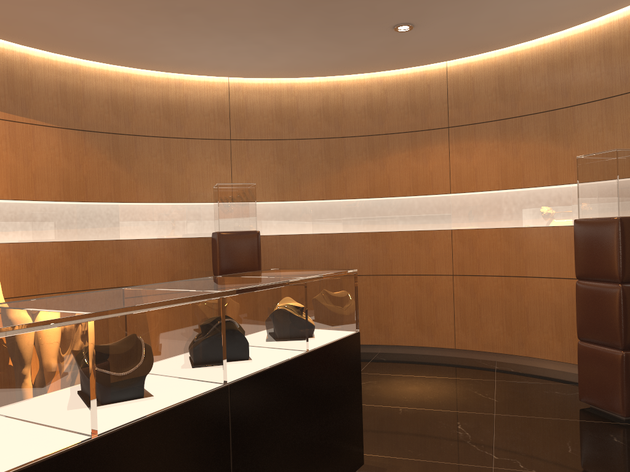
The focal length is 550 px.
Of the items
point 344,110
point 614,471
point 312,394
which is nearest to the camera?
point 312,394

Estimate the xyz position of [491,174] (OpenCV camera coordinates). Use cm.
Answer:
(190, -66, 587)

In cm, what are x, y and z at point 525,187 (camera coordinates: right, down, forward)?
(217, -50, 563)

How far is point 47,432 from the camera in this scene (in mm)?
1498

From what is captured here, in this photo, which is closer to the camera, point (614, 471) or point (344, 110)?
point (614, 471)

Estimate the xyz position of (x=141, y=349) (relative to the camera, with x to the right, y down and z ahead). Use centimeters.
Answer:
(-57, 37, 180)

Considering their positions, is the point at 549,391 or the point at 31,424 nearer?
the point at 31,424

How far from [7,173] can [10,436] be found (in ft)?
14.4

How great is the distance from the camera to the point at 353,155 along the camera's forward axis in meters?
6.53

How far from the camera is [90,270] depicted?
5.70 metres

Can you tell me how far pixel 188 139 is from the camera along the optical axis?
6.32 m

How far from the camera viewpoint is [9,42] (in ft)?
16.9

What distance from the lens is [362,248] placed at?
652 cm

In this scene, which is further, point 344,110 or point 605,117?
point 344,110

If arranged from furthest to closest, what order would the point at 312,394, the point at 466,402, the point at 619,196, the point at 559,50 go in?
the point at 559,50 > the point at 466,402 > the point at 619,196 > the point at 312,394

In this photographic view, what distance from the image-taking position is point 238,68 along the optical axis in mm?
6059

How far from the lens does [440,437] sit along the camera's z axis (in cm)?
378

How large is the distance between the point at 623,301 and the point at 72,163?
5152mm

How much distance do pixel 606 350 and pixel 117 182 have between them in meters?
4.91

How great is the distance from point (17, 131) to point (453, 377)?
482 centimetres

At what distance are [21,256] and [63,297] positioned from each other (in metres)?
3.58

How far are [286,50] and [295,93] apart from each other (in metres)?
1.10

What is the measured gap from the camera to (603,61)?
4980 mm
